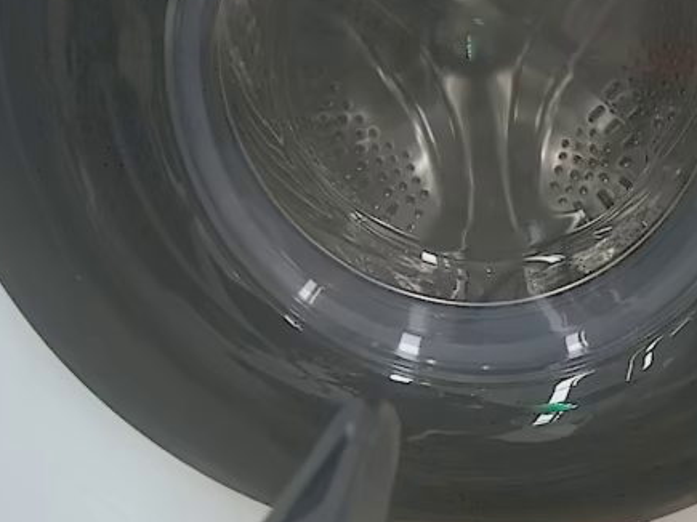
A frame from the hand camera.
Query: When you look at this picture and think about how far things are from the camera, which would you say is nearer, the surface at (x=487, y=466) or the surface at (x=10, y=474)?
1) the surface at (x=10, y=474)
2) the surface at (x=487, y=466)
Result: 2)
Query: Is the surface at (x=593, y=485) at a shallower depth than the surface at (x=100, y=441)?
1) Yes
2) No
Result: 1)
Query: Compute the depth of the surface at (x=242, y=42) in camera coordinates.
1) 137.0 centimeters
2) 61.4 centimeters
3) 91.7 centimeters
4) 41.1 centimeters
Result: 4)
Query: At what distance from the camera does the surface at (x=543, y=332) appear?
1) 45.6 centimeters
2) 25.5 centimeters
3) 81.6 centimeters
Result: 1)
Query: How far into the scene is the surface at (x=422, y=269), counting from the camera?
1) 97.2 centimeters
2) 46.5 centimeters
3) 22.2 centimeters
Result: 2)
